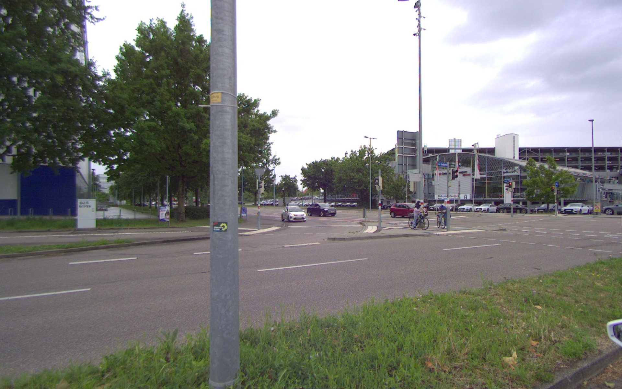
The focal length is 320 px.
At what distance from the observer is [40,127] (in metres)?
17.3

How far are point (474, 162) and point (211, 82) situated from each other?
50.4 m

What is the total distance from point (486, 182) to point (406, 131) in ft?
173

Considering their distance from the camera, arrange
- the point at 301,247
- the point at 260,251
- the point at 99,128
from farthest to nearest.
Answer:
the point at 99,128
the point at 301,247
the point at 260,251

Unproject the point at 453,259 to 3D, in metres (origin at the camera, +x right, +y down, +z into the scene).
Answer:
(3.50, 1.51, 7.94)

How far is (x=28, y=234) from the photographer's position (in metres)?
12.9

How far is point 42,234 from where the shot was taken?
42.1 feet

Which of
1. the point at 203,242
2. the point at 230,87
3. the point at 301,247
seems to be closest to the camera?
the point at 230,87

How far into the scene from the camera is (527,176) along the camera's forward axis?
39.6 m

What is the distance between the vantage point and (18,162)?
22833 mm

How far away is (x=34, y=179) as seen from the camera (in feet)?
98.9

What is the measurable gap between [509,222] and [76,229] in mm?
24841

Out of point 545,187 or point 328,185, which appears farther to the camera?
point 328,185

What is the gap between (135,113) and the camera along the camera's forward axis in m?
20.7

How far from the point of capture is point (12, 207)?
1152 inches

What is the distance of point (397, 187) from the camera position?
192 feet

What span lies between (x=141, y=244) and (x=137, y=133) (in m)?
10.9

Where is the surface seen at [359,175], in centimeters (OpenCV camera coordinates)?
(883, -386, 6151)

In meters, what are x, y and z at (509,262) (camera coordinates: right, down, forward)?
(4.64, 1.49, 7.54)

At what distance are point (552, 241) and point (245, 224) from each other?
1710cm

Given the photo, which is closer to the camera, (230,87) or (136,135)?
(230,87)

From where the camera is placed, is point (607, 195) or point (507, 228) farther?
point (607, 195)

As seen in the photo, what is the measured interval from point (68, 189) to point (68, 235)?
23485 mm
